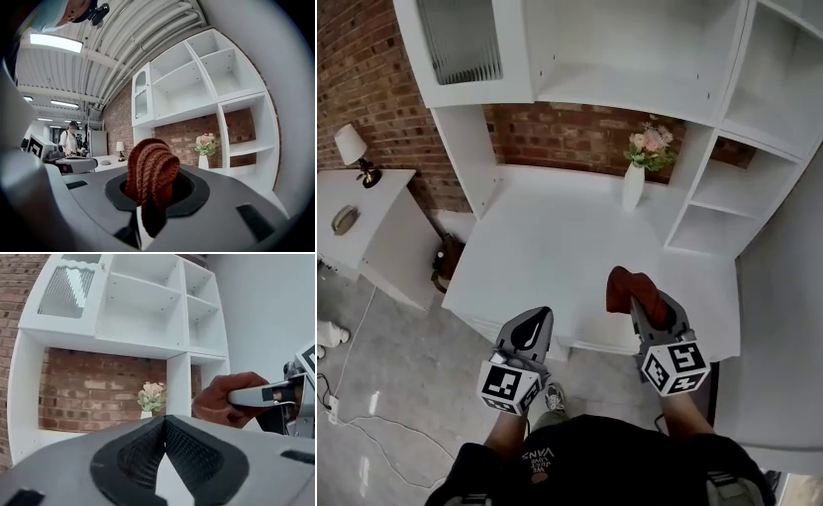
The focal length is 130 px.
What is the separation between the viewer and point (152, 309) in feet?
2.486

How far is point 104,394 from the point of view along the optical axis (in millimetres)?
738

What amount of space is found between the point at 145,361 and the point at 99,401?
1.200 feet

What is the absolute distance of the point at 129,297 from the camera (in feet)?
2.067

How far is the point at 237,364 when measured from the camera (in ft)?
3.225

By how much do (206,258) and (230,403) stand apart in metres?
1.907

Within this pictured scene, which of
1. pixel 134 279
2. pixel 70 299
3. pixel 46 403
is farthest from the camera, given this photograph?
pixel 46 403

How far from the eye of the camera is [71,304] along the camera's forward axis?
388mm

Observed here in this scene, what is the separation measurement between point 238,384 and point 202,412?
0.078 metres

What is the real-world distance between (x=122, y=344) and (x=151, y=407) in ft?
1.122

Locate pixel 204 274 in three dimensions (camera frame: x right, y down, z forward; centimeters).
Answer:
(34.4, -75.6, 71.7)

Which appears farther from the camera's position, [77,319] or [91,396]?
[91,396]

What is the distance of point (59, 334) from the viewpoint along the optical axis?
15.61 inches

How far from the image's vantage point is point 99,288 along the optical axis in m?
0.417

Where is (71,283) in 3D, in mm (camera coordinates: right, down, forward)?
(-360, -370, 381)

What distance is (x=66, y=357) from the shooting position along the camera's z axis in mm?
656

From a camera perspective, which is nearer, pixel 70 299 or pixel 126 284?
pixel 70 299

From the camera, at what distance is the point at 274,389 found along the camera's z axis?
0.508 ft

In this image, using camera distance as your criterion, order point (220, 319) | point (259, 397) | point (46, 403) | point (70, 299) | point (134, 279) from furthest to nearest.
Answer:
1. point (220, 319)
2. point (46, 403)
3. point (134, 279)
4. point (70, 299)
5. point (259, 397)

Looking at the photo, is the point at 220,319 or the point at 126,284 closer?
the point at 126,284

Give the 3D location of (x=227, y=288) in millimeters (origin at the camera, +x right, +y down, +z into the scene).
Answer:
(694, -864, 975)

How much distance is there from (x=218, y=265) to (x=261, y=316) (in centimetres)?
84.4

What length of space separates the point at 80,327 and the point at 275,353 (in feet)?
3.667
